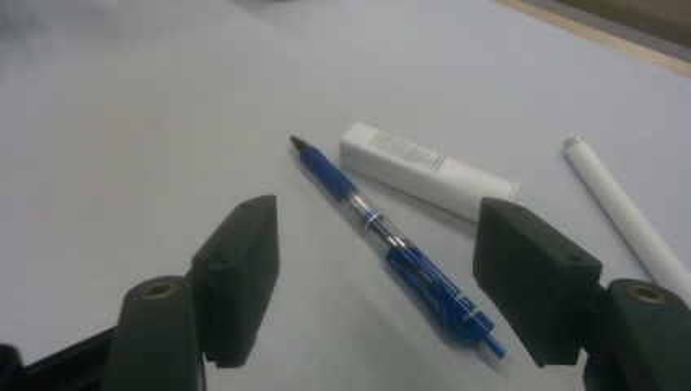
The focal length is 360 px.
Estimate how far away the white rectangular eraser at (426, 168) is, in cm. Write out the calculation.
Physical size: about 2.3 cm
Opposite edges: (416, 196), (433, 152)
Apparent size = sqrt((433 - 416)^2 + (196 - 152)^2) = 47 px
Distance from the camera = focal length * physical size / apparent size = 360 * 2.3 / 47 = 17.6 cm
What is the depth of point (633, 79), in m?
0.287
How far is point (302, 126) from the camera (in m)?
0.219
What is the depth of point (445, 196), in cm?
16.8
